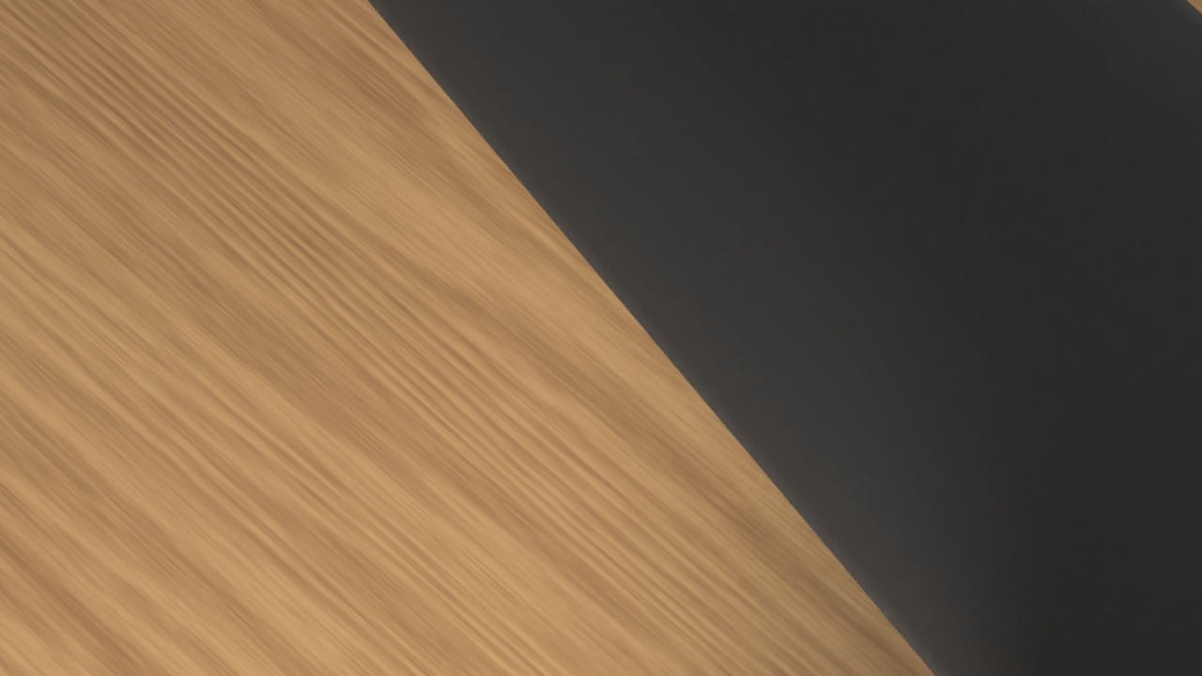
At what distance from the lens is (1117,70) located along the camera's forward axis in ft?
0.957

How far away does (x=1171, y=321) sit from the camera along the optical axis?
27.1cm

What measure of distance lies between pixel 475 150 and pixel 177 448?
12.3 centimetres

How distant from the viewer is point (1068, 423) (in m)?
0.273

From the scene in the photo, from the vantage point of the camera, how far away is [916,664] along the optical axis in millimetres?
801

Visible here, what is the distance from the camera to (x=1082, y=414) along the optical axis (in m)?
0.272

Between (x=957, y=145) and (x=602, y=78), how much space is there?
0.045 meters

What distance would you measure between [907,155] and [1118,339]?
0.100 ft

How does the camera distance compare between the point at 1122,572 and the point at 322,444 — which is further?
the point at 322,444

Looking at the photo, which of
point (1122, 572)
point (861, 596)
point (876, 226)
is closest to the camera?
point (1122, 572)

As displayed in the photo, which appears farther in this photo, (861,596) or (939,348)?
(861,596)

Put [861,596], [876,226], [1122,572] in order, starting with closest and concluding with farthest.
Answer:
[1122,572], [876,226], [861,596]

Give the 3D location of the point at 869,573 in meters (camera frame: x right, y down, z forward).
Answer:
(0.026, 0.023, 0.297)

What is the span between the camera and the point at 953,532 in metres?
0.281

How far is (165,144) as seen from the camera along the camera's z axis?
0.879 metres

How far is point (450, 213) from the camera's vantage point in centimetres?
86.8

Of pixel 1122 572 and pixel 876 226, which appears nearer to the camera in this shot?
pixel 1122 572

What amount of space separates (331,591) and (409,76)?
0.163 m

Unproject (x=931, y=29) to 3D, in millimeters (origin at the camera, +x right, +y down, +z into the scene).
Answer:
(32, -30, 298)

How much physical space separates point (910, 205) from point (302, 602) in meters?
0.536

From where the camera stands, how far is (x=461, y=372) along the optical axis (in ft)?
2.765

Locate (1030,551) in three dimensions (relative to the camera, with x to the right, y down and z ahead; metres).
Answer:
(0.038, 0.019, 0.274)

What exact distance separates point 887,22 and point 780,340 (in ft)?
0.107
